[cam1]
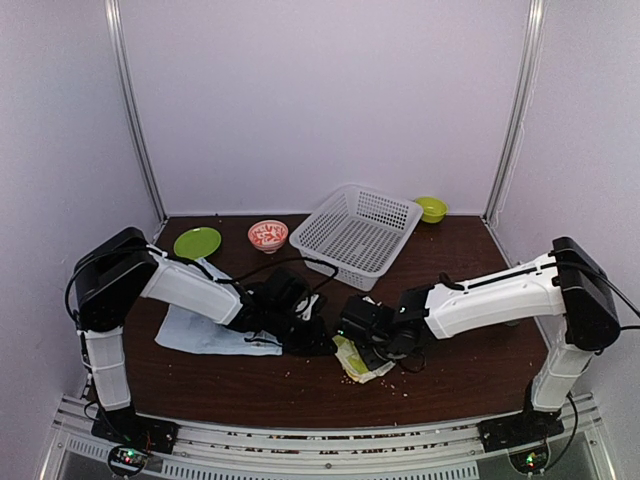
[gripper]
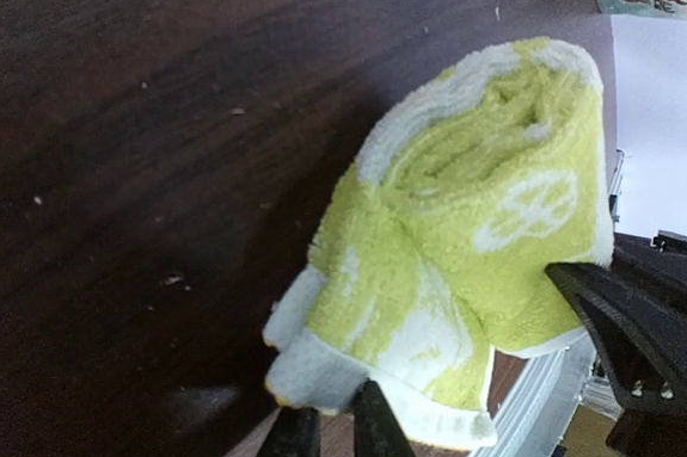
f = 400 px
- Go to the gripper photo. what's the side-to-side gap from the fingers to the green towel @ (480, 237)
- 3.2 cm right
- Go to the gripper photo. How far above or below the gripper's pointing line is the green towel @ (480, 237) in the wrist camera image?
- 4.0 cm up
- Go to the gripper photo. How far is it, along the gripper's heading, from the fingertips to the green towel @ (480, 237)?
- 1.3 cm
